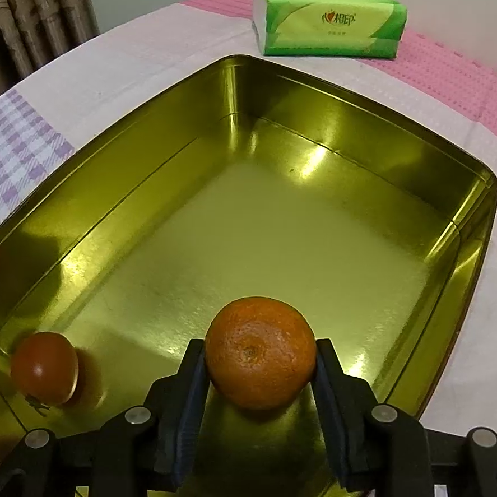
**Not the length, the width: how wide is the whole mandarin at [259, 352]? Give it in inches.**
1.4in

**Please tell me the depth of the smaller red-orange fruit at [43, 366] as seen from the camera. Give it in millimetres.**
117mm

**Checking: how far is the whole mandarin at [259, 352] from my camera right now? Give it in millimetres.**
98mm

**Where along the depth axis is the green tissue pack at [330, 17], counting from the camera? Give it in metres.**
0.241m

